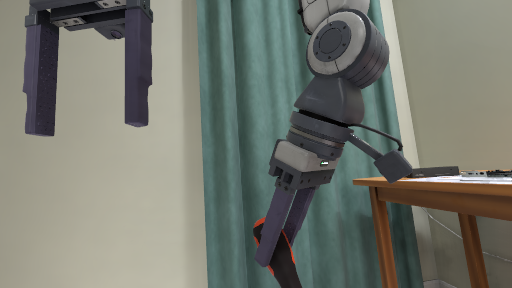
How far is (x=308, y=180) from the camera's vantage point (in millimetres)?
236

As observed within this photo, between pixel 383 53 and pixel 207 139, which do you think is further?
pixel 207 139

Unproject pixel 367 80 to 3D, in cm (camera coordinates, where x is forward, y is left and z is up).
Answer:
(22.9, -11.4, 6.5)

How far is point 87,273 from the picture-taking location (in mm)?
1114

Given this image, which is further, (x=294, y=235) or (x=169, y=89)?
(x=169, y=89)

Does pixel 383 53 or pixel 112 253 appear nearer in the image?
pixel 383 53

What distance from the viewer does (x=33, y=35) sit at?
20.0 centimetres

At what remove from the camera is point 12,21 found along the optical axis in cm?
122.9

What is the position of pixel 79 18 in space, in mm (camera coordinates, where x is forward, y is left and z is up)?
(212, 167, 119)

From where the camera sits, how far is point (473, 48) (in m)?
1.107

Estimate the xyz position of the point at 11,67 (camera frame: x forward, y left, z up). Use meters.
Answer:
(1.196, 1.303, 0.408)

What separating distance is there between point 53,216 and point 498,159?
2153mm

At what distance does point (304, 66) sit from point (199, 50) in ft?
1.969

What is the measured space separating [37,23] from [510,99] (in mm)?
1519

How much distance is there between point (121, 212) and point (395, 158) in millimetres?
1324

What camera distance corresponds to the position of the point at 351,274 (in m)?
1.209

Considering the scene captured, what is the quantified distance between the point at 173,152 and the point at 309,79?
86.7 cm

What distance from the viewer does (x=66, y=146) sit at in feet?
3.871

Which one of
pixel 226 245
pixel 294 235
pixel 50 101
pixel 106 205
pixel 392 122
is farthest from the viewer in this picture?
pixel 392 122

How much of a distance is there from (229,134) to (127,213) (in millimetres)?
679

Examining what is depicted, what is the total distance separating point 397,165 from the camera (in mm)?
196

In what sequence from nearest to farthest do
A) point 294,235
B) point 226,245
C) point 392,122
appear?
point 294,235, point 226,245, point 392,122

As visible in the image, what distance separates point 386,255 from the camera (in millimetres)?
966
